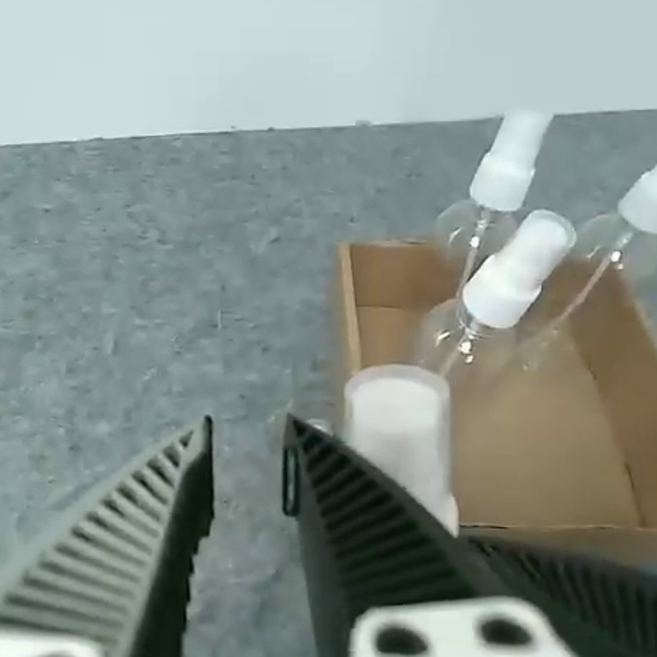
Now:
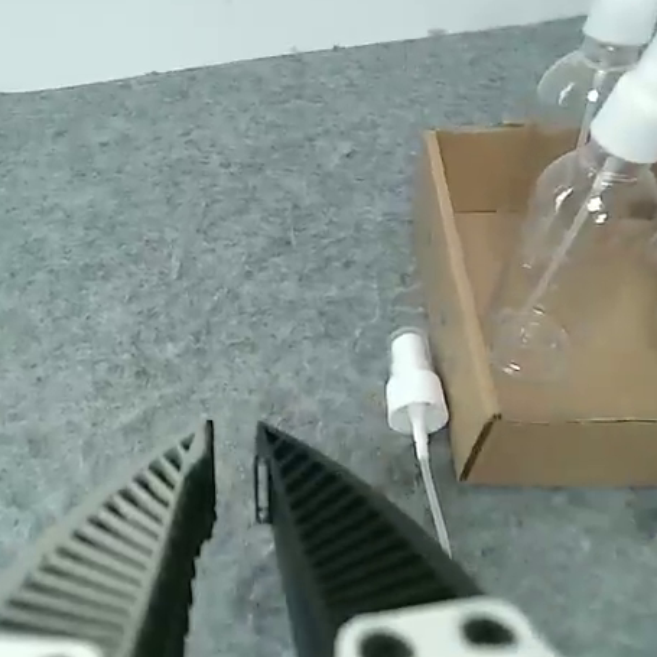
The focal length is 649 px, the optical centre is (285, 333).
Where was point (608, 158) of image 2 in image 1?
[474, 319]
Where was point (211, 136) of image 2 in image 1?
[150, 210]
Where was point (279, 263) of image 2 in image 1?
[205, 345]
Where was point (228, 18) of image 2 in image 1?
[173, 97]
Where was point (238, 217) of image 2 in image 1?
[172, 295]
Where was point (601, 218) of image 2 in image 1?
[469, 359]
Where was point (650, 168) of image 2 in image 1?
[506, 329]
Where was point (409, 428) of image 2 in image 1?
hidden
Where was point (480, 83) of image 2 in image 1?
[397, 177]
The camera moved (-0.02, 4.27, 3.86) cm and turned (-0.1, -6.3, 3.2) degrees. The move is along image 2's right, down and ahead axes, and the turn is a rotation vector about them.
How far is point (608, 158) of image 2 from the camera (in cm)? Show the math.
Match in image 1: (474, 319)
Lens distortion: small
Corrected for the turn = (474, 319) rotated by (0.1, 6.3, -3.2) degrees = (553, 304)
Shift in y = 304 − 158 = 146 px
Pixels from centre = 304 − 333 = -29 px
Depth = (focal length × move down − pixels from centre × move ahead) ÷ shift = (649 × 4.27 − (-29) × 3.86) ÷ 146 = (2771.23 − (-111.94)) ÷ 146 = 2883.17 ÷ 146 = 19.7 cm
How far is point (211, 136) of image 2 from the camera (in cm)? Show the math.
Match in image 1: (150, 210)
Lens distortion: small
Corrected for the turn = (150, 210) rotated by (0.1, 6.3, -3.2) degrees = (216, 217)
Shift in y = 217 − 136 = 81 px
Pixels from centre = 217 − 333 = -116 px
Depth = (focal length × move down − pixels from centre × move ahead) ÷ shift = (649 × 4.27 − (-116) × 3.86) ÷ 81 = (2771.23 − (-447.76)) ÷ 81 = 3218.99 ÷ 81 = 39.7 cm
